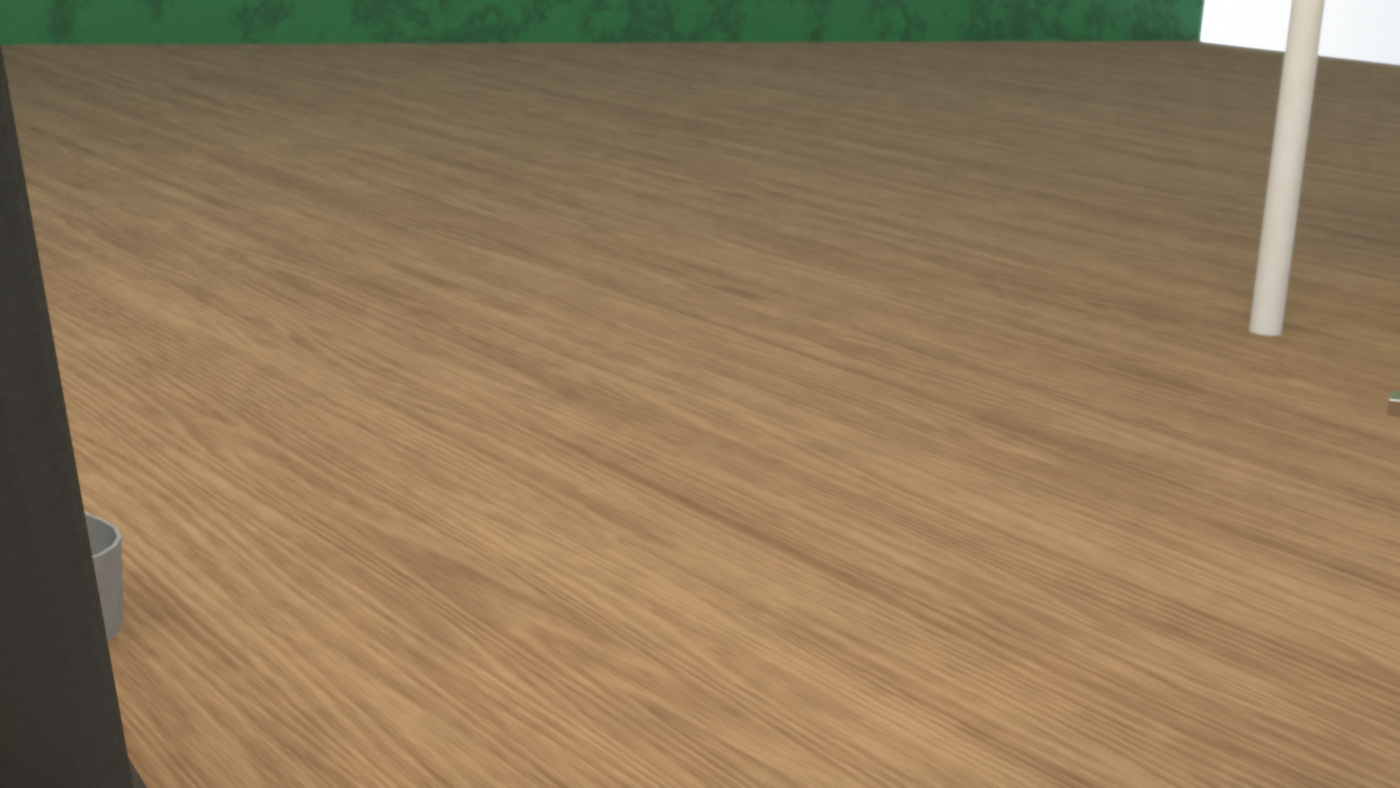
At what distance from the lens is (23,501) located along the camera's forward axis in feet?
1.20

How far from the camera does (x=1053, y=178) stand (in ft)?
8.64

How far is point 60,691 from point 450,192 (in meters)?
1.90

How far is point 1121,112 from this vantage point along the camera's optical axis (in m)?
3.53

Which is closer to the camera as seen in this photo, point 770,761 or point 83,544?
point 83,544

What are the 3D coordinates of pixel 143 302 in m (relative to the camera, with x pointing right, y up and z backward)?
(-0.460, 0.076, -1.610)

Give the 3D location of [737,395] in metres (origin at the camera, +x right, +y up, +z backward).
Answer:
(0.027, -0.001, -1.420)

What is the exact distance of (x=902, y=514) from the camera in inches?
45.97

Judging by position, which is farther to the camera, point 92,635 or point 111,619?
point 111,619

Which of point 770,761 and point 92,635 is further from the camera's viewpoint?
point 770,761

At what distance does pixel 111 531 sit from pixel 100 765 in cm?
57.3

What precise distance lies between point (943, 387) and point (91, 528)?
715 millimetres

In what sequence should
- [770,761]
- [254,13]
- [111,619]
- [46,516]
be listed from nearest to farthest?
[46,516]
[770,761]
[111,619]
[254,13]

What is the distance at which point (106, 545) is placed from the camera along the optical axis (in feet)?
3.10

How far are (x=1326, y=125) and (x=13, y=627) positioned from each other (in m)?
3.42

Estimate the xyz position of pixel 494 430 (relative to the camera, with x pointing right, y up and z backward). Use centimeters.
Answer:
(-13.7, -2.4, -129.6)

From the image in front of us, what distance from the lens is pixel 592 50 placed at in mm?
4203

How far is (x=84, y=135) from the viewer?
2534 mm

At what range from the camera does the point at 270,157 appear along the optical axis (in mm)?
2435

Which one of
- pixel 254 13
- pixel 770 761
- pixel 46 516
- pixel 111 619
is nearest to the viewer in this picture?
pixel 46 516

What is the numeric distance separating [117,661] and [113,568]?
4.7 centimetres

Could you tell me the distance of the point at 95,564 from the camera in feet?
2.95

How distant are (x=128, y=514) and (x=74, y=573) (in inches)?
29.08
